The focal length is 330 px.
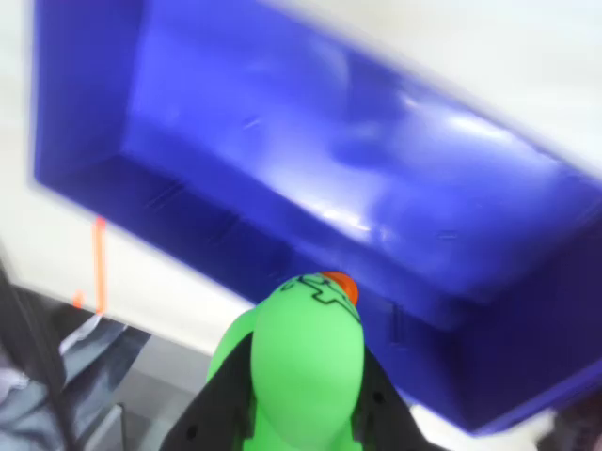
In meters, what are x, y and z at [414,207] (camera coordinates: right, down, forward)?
(0.078, -0.022, 0.183)

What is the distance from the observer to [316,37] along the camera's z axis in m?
0.17

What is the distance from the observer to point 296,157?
0.19 meters

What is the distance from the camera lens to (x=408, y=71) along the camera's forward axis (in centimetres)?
16.1

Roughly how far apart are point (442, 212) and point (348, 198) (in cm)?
5.1

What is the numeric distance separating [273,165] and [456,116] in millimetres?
99

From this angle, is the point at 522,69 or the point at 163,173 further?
the point at 163,173

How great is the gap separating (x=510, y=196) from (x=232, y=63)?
0.16 metres

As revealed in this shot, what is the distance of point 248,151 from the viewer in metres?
0.20

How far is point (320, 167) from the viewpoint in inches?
7.50

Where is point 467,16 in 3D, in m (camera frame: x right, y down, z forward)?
(0.087, -0.105, 0.147)

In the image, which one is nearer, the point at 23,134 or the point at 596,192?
the point at 596,192

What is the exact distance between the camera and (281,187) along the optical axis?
0.661 feet

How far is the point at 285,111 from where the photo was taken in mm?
185

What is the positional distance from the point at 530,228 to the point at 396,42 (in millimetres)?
117

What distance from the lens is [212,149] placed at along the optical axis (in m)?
0.21

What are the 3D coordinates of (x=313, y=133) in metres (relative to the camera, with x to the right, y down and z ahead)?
(0.022, -0.064, 0.184)

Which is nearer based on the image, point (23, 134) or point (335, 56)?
point (335, 56)

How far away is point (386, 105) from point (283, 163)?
6.3 centimetres

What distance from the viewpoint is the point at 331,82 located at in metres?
0.17

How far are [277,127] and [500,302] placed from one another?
0.532ft
